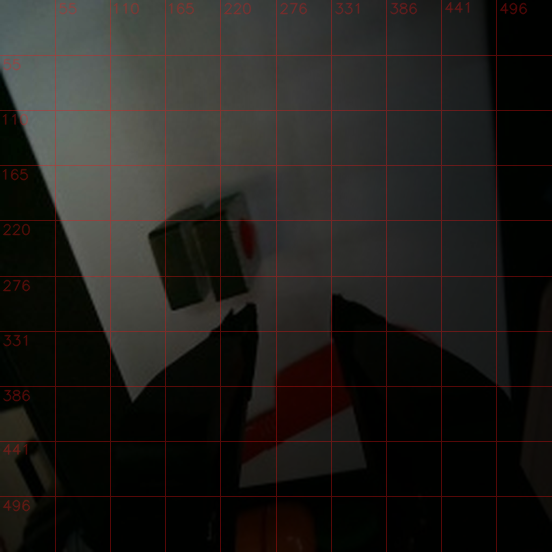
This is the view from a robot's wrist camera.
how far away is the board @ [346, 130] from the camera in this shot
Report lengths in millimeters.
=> 187 mm
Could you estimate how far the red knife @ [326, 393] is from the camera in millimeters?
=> 236 mm
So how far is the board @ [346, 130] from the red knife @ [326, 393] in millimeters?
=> 131 mm
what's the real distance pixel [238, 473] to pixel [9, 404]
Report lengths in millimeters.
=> 283 mm
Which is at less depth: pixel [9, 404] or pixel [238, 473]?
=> pixel [238, 473]
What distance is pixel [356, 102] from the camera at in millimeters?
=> 182 mm
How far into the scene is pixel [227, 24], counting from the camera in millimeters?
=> 179 mm
